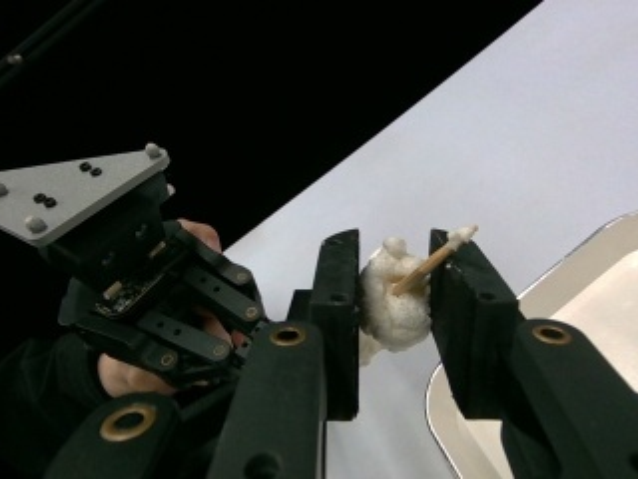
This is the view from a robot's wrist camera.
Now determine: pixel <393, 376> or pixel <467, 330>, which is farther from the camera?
pixel <393, 376>
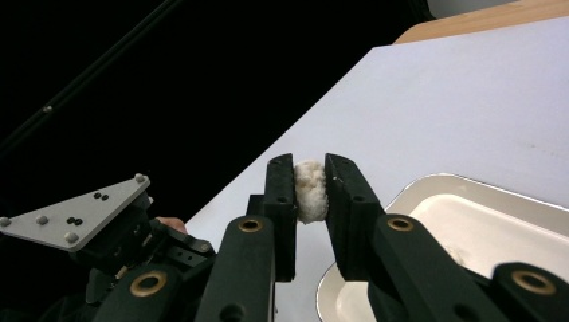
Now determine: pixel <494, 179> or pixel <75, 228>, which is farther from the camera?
pixel <494, 179>
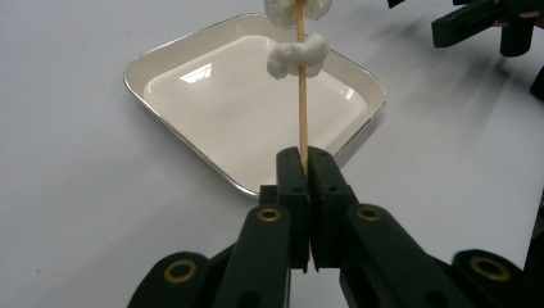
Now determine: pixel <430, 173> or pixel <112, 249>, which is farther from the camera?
pixel <430, 173>
